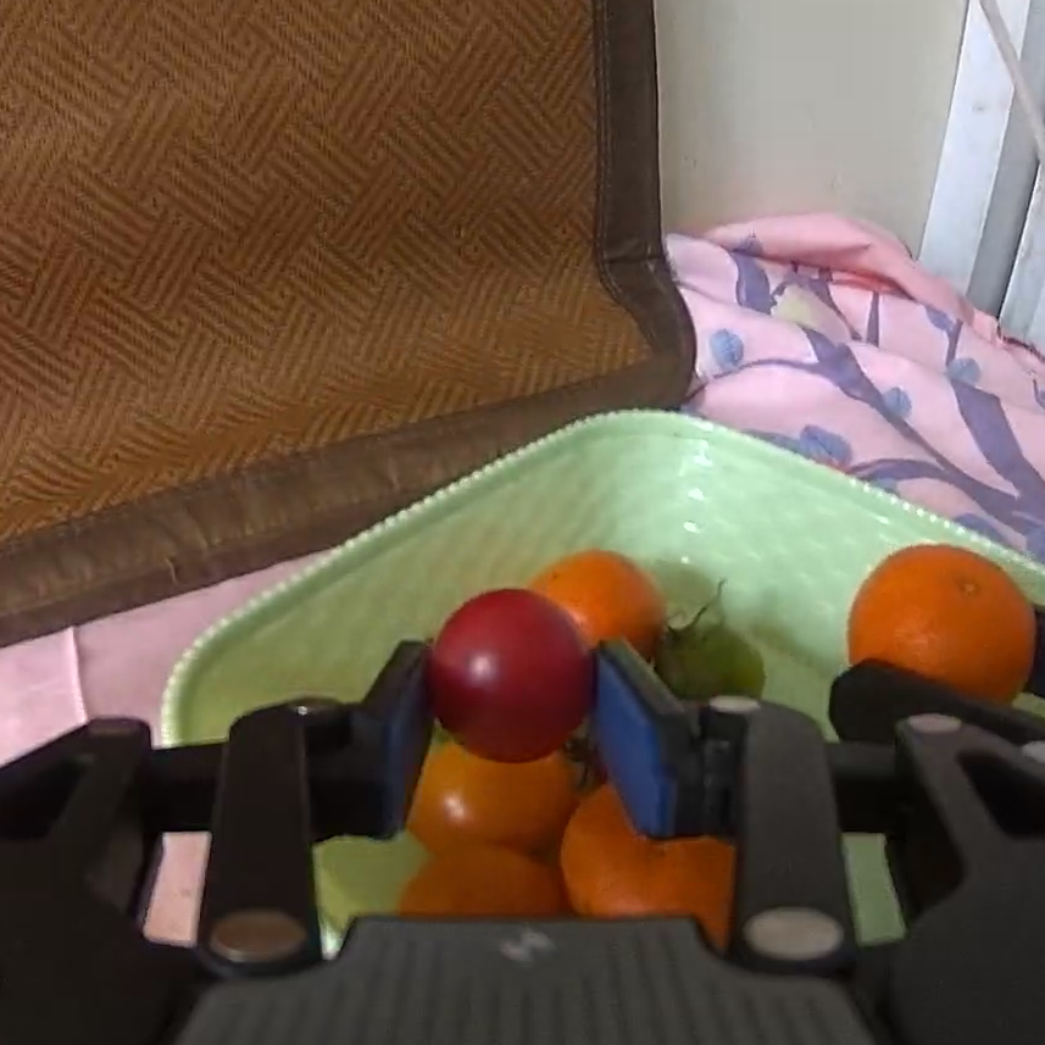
Q1. is the red fruit at pixel (512, 678) too wide for a gripper opening of 10 millimeters? Reply YES or NO.
A1. YES

Q2. which way does the red fruit at pixel (512, 678) move in the image to get to the light green basket at pixel (701, 501), up or down?
A2. Up

Q3. Thinking about the red fruit at pixel (512, 678), would the light green basket at pixel (701, 501) need to go farther away from the camera or closer to the camera to end up in the same spot?
A3. Closer

Q4. For a robot that picked up the light green basket at pixel (701, 501), which way would it carry it to reach the red fruit at pixel (512, 678), left or right in the frame?
A4. Left

